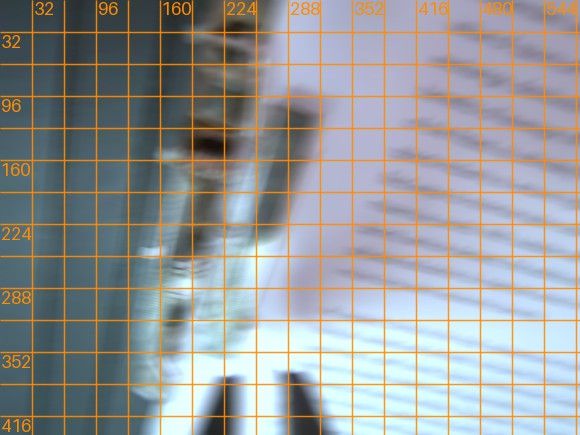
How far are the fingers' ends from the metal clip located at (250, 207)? 0.041 m
